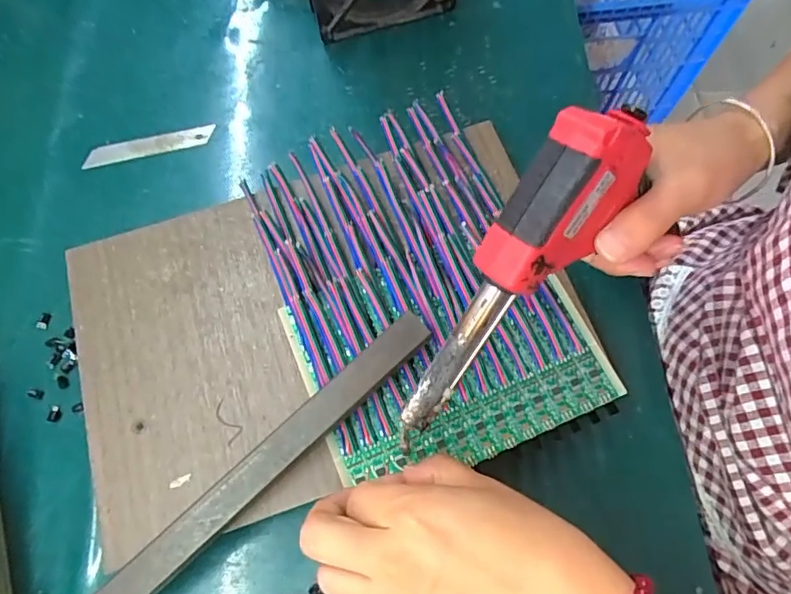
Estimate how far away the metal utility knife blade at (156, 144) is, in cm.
41.4
